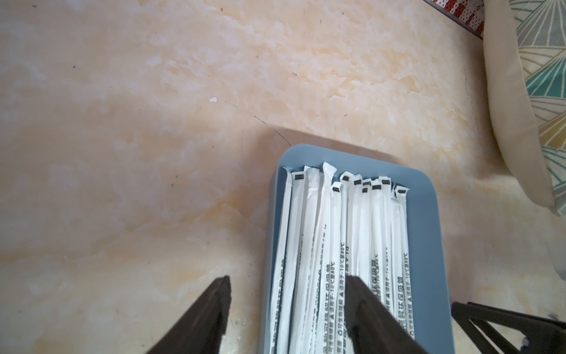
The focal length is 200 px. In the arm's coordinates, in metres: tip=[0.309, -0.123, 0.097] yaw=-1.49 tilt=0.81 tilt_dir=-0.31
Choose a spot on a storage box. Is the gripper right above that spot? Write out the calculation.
Storage box: at (428, 221)
Where the gripper would land: (248, 263)
Offset right in the picture ≈ 0.196 m
Offset up in the picture ≈ 0.035 m
Picture right, in the arm's axes = (cos(yaw), sin(yaw)) = (cos(-1.49), sin(-1.49)) = (0.081, -0.997)
Picture up, in the arm's axes = (-sin(yaw), cos(yaw)) = (0.997, 0.081)
Move = offset right × picture right + offset up × picture up = 0.196 × (0.081, -0.997) + 0.035 × (0.997, 0.081) = (0.051, -0.193) m
New position = tip + move = (0.309, -0.123) + (0.051, -0.193) = (0.360, -0.316) m
Length of the move = √(0.051² + (-0.193)²) = 0.200 m
Lined up (within 0.02 m)? 0.200 ≥ 0.02, so no
